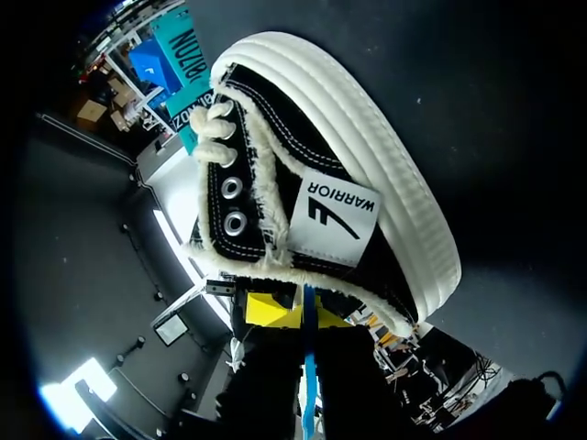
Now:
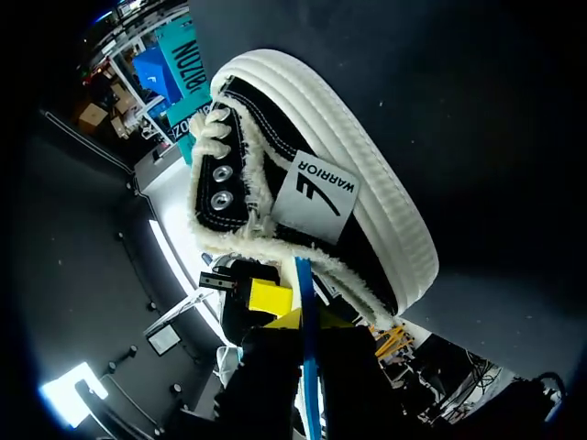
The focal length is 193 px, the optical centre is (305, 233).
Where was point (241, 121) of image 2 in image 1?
[246, 117]
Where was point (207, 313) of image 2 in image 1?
[215, 302]
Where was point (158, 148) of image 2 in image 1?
[159, 138]
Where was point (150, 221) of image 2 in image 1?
[155, 211]
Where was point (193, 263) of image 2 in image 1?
hidden
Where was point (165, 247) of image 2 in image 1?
[170, 237]
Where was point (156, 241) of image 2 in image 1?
[161, 231]
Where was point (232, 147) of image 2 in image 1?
[239, 151]
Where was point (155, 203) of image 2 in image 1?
[159, 193]
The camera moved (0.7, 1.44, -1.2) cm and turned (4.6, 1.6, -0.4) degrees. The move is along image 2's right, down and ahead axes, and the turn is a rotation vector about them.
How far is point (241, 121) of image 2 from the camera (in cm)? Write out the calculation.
Match in image 1: (246, 117)
Lens distortion: too large to triangulate
Depth by eye ≈ 10.1 cm
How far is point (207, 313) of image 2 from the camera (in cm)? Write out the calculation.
Match in image 1: (215, 302)
Lens distortion: too large to triangulate
Depth by eye ≈ 278.0 cm
